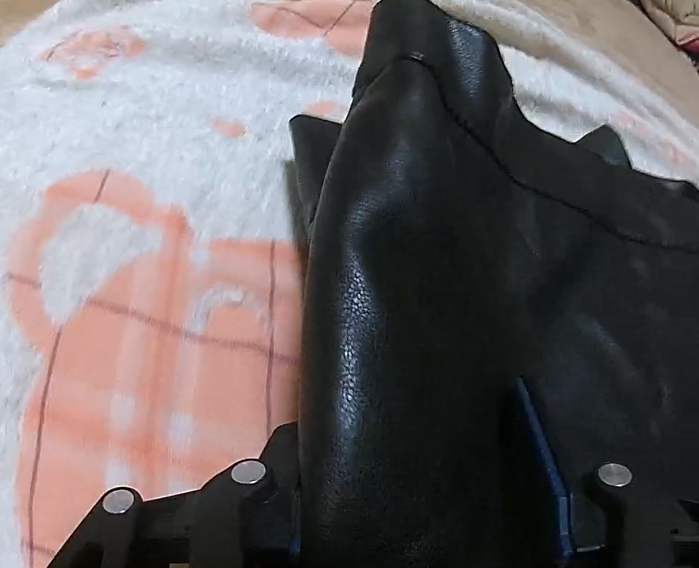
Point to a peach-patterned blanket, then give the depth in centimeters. x=65, y=225, 14.6 cm
